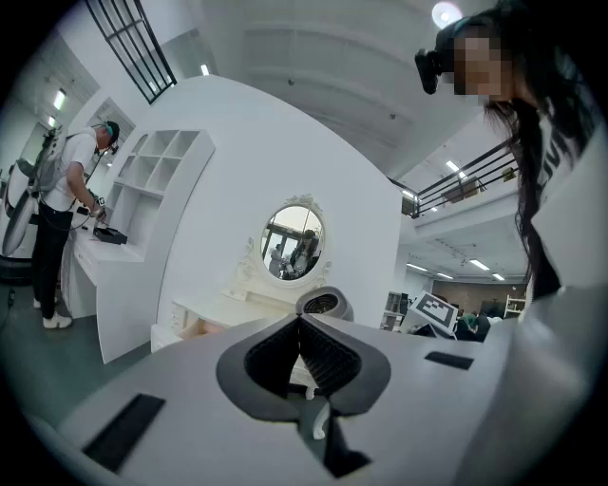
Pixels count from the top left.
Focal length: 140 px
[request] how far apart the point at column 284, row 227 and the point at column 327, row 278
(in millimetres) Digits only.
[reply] 478
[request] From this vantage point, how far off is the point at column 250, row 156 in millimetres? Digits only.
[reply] 1084
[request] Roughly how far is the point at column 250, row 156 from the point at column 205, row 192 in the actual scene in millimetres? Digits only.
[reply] 485
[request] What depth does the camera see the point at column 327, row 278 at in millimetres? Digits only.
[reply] 987
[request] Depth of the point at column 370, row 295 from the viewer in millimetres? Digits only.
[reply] 1025
